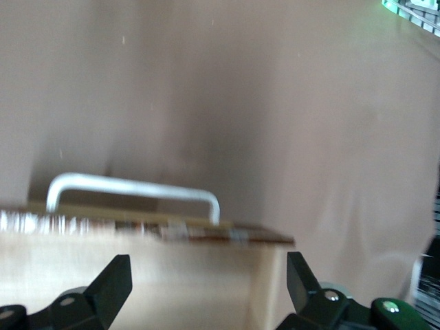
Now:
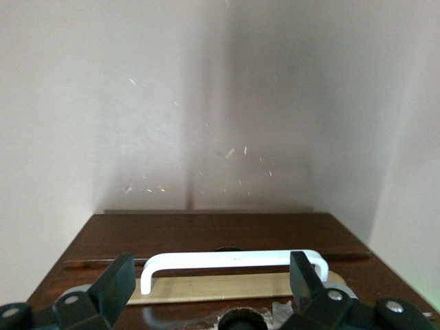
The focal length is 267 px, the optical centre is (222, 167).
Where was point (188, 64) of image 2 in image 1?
[113, 144]
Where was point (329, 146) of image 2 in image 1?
[224, 221]
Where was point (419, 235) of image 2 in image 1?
hidden
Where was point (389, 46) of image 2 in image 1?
[267, 152]
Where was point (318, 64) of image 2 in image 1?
[217, 157]
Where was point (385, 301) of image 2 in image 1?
on the gripper
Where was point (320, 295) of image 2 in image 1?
on the gripper
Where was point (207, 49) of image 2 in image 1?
[131, 135]
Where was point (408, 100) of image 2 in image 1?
[282, 191]
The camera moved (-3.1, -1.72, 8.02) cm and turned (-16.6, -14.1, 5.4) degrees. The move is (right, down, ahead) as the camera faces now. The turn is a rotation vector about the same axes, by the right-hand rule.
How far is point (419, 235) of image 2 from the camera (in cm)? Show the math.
Match in image 1: hidden, so can't triangulate
Depth by eye ≈ 43.7 cm
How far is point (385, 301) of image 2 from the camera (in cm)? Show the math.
Match in image 1: it moves with the camera, so can't triangulate
Depth by eye ≈ 10.2 cm
